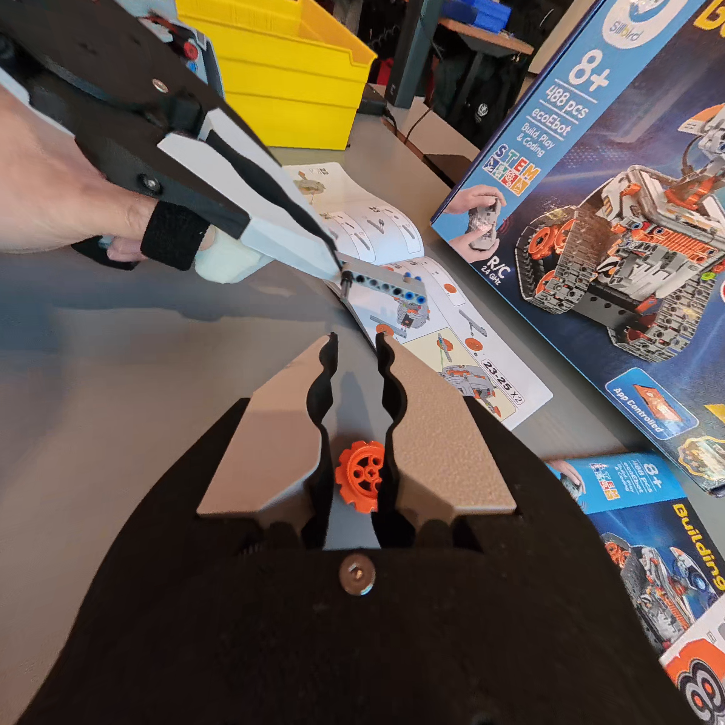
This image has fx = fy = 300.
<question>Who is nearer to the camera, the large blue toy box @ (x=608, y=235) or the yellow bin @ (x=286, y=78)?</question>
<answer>the large blue toy box</answer>
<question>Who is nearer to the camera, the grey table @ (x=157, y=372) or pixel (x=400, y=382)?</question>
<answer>pixel (x=400, y=382)</answer>
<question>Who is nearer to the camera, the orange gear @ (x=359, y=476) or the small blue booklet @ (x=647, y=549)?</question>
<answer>the orange gear</answer>
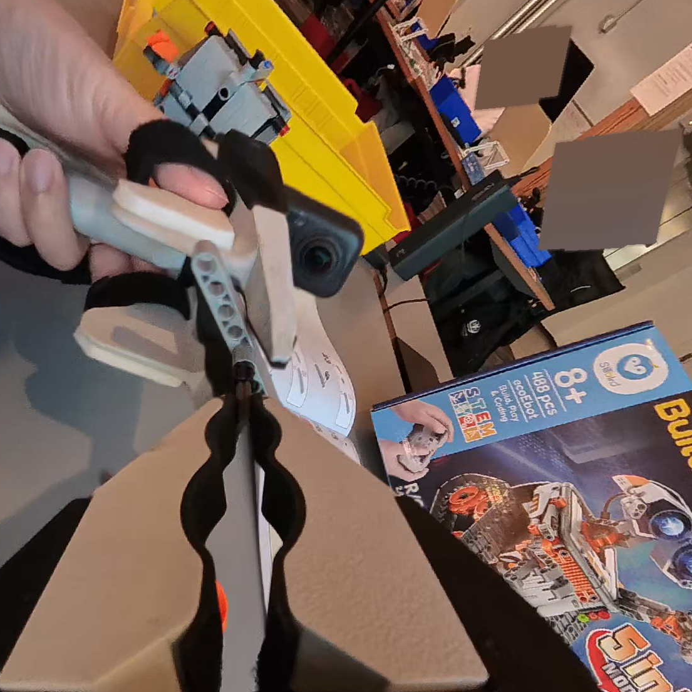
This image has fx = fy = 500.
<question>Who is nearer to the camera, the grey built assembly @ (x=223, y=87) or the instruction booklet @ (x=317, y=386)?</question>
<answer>the grey built assembly</answer>
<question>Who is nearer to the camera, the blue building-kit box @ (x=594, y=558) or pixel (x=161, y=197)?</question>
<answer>pixel (x=161, y=197)</answer>
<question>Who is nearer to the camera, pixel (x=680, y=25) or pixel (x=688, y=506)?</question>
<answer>pixel (x=688, y=506)</answer>
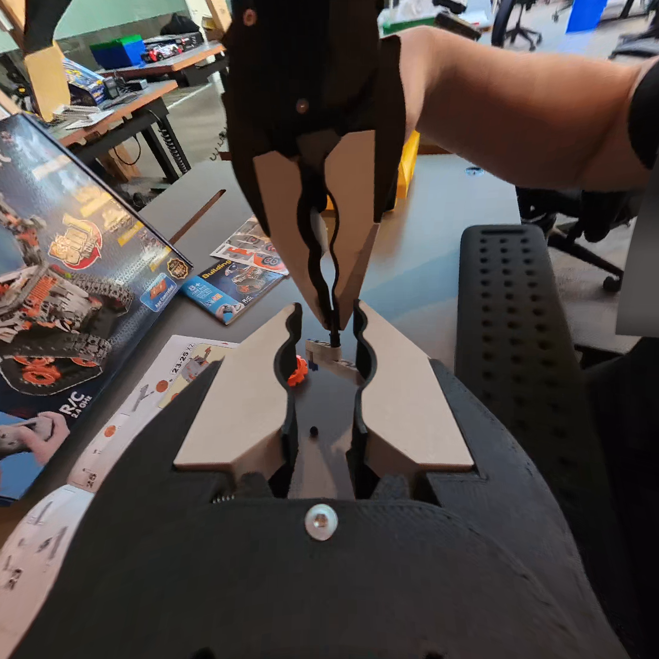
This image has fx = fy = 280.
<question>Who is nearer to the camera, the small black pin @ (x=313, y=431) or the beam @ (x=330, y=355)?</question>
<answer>the beam</answer>
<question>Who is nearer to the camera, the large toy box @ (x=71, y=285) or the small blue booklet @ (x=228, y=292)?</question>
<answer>the large toy box</answer>
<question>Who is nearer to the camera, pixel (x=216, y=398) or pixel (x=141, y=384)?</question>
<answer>pixel (x=216, y=398)</answer>
